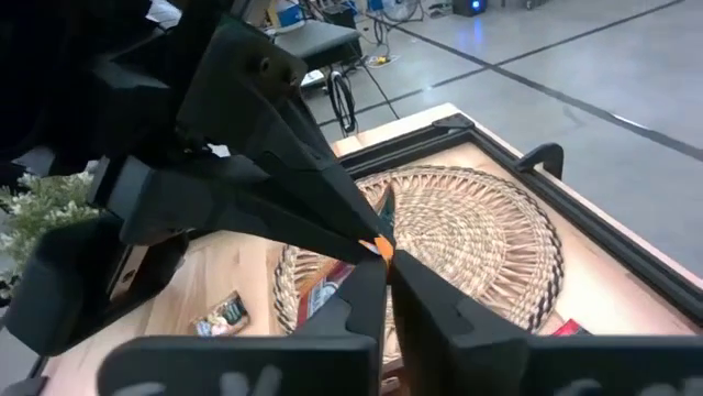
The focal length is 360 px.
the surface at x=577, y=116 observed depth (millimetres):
2158
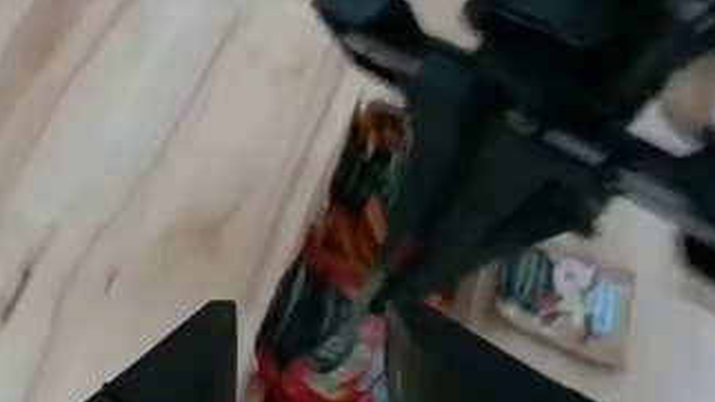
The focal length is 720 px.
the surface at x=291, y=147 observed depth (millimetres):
395
